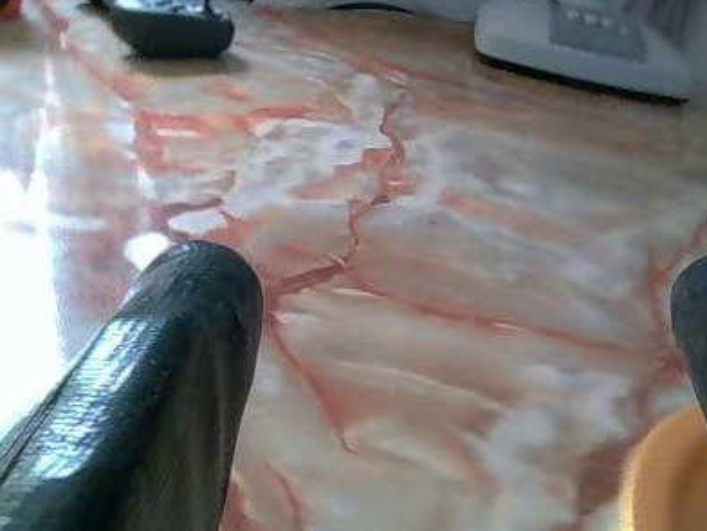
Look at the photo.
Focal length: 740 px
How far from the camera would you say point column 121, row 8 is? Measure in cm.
52.6cm
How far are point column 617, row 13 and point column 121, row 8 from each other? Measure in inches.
19.4in
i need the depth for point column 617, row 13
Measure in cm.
73.9cm
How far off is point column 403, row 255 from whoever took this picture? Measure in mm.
348mm
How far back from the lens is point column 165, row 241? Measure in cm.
32.4cm
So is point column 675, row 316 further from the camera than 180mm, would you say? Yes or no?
no
